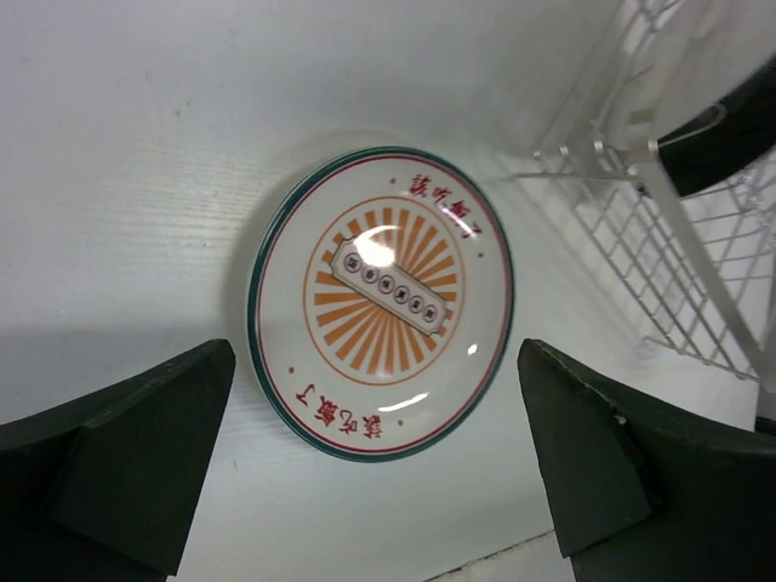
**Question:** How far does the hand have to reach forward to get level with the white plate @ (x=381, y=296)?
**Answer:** 89 millimetres

